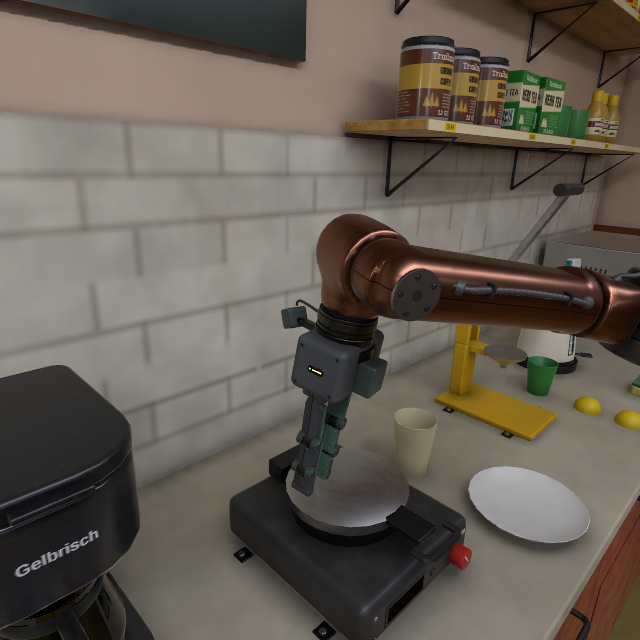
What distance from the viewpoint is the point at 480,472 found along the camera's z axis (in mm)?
885

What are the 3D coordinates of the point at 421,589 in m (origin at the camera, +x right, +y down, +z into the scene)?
(0.133, 0.354, 0.634)

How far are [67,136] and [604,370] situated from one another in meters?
1.435

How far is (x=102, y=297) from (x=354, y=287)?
1.496 ft

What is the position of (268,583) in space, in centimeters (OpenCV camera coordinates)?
(-7.1, 36.3, 66.5)

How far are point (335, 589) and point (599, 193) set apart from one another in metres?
2.265

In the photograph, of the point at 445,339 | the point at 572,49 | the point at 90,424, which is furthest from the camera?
the point at 572,49

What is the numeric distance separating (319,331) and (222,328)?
433 millimetres

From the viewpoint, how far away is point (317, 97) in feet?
3.028

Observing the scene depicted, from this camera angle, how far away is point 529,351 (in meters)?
1.384

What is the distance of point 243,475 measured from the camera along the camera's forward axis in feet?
2.915

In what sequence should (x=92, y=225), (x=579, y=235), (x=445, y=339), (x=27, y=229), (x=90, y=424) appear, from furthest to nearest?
(x=579, y=235) → (x=445, y=339) → (x=92, y=225) → (x=27, y=229) → (x=90, y=424)

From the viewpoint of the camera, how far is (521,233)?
1.710m

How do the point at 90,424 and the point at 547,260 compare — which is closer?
the point at 90,424

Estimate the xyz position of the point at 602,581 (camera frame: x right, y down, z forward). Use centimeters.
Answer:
(58.9, 54.5, 100.5)

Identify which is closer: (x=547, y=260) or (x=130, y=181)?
(x=130, y=181)

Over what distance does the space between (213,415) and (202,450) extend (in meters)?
0.071

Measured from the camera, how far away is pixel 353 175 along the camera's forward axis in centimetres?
103.4

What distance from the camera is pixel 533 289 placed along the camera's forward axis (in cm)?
45.1

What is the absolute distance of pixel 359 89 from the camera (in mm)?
995

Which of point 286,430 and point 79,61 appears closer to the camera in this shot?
point 79,61

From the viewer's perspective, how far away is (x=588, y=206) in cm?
213.7

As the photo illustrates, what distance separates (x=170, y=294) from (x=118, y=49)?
357 mm
